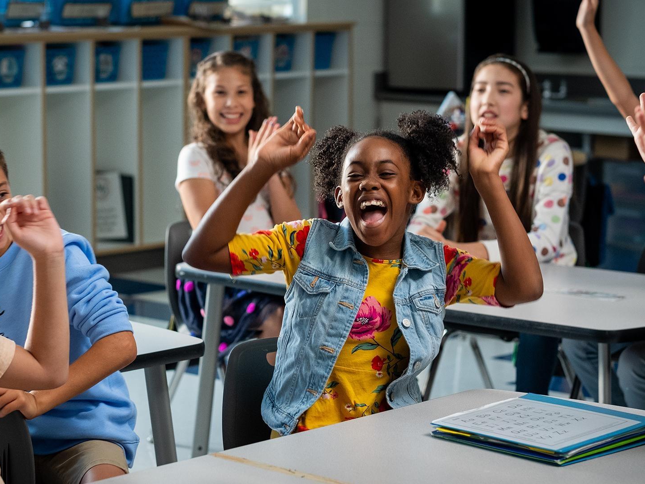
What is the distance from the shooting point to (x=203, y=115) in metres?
3.31

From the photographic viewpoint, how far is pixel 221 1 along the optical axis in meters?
6.10

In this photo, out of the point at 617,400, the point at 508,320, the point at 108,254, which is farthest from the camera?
the point at 108,254

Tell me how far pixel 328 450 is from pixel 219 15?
5.05 meters

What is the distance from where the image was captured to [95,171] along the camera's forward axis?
5.60 meters

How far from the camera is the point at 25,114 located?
5.30 m

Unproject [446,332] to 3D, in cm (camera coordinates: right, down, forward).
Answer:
(36, 26, 307)

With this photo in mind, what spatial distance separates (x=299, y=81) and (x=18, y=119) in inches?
76.1

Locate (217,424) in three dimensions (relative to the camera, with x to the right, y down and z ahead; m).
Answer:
(-0.33, 0.58, 3.38)

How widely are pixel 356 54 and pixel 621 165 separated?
6.41 ft

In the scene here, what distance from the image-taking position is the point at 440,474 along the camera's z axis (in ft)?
4.15

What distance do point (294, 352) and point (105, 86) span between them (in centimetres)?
403

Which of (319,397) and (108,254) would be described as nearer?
(319,397)

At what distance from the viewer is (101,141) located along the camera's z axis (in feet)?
19.1

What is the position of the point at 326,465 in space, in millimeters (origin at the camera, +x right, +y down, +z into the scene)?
(5, 268, 1282)

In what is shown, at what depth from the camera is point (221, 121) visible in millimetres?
3242

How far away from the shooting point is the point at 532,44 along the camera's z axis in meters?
6.83

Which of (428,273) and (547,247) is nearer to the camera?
(428,273)

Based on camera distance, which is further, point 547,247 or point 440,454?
point 547,247

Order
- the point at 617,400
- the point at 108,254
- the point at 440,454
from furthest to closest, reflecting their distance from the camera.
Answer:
the point at 108,254, the point at 617,400, the point at 440,454

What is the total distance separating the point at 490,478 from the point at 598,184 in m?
3.10

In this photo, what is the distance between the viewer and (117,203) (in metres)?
5.79

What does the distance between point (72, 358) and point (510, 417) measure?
2.37 feet
